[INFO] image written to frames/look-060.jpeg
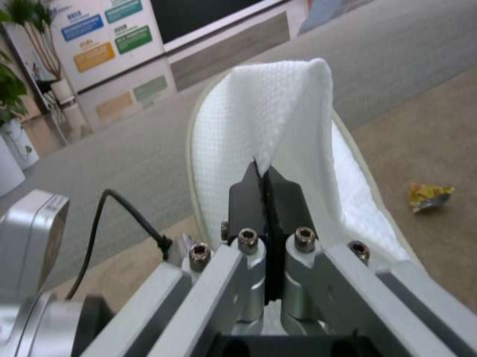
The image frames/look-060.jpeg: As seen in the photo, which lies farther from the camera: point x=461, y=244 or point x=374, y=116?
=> point x=374, y=116
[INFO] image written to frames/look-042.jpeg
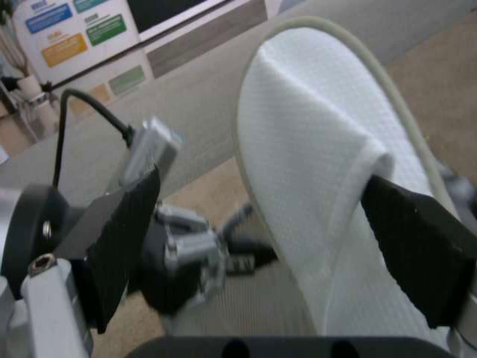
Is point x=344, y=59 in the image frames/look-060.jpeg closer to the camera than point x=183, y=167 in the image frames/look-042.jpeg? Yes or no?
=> no
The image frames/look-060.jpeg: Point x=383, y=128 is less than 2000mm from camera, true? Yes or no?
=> yes
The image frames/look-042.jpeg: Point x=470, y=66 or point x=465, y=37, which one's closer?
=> point x=470, y=66
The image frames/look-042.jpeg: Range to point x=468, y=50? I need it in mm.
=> 927mm
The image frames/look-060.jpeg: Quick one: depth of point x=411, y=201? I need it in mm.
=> 685mm
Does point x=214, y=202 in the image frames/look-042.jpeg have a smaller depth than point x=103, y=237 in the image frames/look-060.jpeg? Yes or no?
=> yes
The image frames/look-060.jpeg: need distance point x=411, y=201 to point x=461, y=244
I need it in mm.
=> 146mm
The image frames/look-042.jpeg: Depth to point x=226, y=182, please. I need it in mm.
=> 920mm
